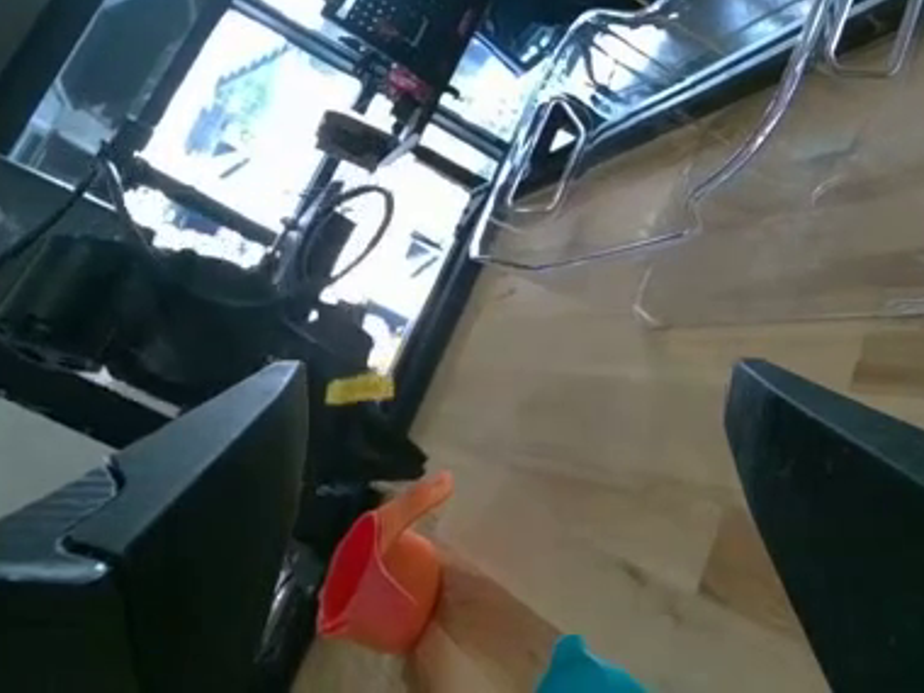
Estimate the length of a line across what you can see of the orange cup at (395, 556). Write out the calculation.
Real size ≈ 7.4 cm
Edges: (340, 542), (439, 568)
Size in the image = √((439 − 340)² + (568 − 542)²) = 102 px
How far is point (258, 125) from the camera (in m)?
3.899
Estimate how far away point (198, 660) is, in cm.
7.1
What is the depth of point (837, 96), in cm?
39.5
